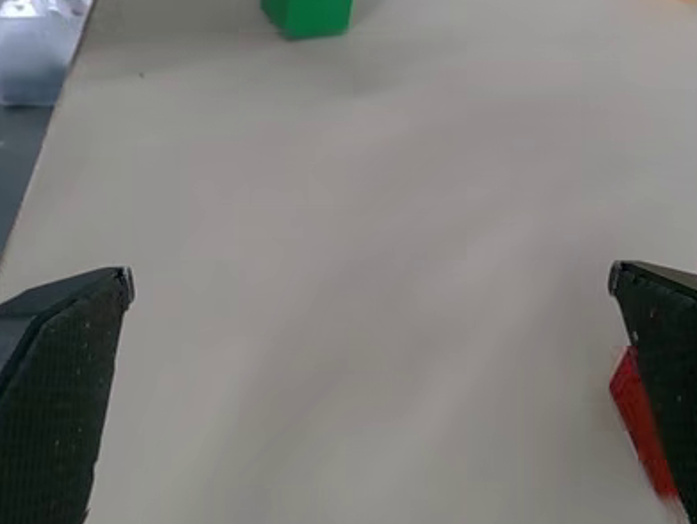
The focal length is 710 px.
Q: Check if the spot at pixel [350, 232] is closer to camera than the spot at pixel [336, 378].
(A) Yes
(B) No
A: B
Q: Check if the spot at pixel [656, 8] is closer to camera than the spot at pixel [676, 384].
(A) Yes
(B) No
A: B
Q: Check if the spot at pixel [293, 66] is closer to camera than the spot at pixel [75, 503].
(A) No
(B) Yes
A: A
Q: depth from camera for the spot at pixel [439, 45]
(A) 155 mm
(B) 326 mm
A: B
